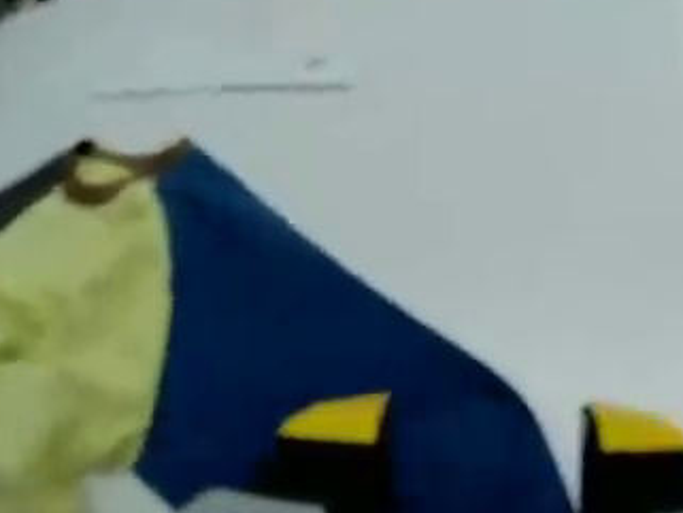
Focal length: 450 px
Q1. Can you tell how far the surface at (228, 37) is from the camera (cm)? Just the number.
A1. 43

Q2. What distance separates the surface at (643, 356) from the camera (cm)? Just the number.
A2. 16

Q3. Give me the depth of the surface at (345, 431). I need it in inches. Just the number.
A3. 4

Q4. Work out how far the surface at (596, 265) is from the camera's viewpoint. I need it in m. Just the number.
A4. 0.19

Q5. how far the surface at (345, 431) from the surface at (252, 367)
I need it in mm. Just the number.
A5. 105

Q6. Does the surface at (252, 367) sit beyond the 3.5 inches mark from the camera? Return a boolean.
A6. true

